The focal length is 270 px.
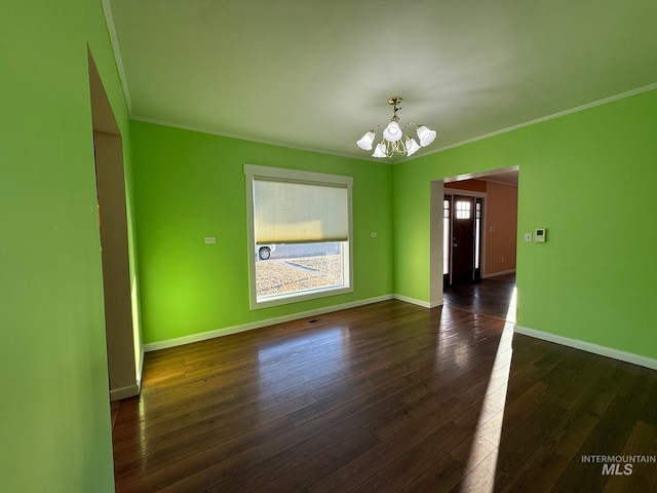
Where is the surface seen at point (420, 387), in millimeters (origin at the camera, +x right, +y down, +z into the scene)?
(770, 1183, 2254)

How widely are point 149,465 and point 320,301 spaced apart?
2.83 meters

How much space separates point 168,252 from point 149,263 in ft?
0.72

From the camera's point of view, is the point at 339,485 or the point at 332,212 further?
the point at 332,212

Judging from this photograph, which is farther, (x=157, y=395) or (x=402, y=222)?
(x=402, y=222)

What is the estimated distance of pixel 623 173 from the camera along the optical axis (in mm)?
2529

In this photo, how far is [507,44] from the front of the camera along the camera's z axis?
180 centimetres

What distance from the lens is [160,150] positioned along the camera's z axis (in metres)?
2.95

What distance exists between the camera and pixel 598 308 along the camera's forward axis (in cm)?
273

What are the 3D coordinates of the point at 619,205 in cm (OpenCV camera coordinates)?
(278, -39, 257)

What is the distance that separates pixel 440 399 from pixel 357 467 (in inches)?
36.2

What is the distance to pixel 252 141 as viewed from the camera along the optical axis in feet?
11.4

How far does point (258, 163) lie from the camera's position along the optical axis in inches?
139

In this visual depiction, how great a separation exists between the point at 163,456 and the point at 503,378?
8.61ft

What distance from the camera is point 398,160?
4.70 metres

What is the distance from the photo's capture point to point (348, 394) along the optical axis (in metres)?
2.18

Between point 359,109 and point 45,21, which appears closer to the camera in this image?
point 45,21

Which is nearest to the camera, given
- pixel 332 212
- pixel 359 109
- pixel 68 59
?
pixel 68 59

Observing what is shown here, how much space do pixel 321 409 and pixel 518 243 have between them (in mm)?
3008

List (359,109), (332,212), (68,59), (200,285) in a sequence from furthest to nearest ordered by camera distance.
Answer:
(332,212), (200,285), (359,109), (68,59)

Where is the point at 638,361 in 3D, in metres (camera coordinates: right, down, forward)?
(2.89, 1.07, 2.51)

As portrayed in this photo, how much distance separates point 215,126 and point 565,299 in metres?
4.38

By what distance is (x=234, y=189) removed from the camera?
3.39 meters
